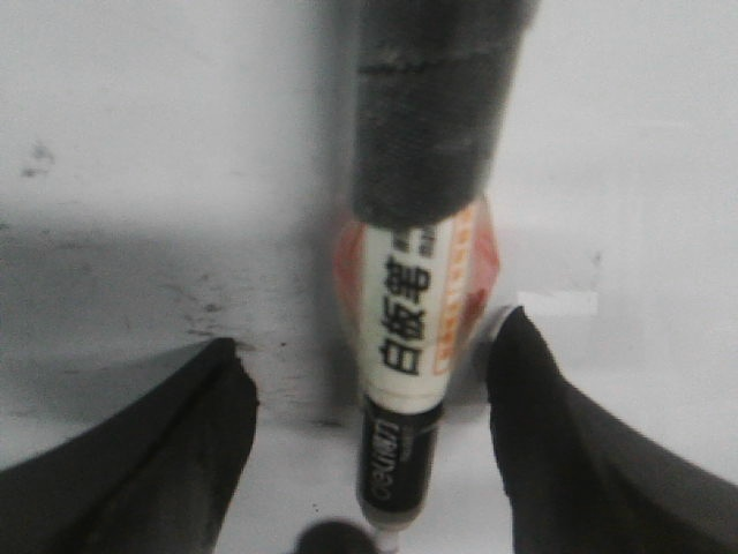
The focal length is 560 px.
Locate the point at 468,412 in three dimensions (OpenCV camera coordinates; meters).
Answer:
(0.023, 0.038, 0.135)

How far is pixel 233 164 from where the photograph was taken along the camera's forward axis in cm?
9.8

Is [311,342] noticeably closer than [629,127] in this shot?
No

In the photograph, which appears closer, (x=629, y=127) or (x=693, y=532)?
(x=693, y=532)

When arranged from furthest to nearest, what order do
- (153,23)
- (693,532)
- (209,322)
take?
(209,322) > (153,23) > (693,532)

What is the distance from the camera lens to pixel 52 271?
0.109 metres

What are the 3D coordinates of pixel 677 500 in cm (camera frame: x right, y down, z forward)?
(3.5, 2.9, 6.5)

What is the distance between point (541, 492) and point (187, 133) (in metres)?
0.082

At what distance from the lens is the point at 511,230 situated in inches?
4.23

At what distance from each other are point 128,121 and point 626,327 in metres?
0.106

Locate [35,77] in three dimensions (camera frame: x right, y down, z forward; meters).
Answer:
(-0.052, -0.027, 0.089)

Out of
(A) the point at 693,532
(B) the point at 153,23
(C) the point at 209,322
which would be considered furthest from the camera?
(C) the point at 209,322

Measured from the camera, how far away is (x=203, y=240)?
10.6 cm

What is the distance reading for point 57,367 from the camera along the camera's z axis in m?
0.122

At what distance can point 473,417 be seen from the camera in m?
0.136

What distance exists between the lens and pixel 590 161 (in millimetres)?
100

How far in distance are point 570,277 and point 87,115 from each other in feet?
0.304

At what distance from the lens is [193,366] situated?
0.104 metres

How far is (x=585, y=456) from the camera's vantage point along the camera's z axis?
0.077m

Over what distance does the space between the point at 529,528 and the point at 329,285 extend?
0.056 metres

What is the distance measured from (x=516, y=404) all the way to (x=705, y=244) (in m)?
0.048

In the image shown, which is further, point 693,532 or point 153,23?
point 153,23

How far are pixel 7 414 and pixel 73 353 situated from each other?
0.028 m
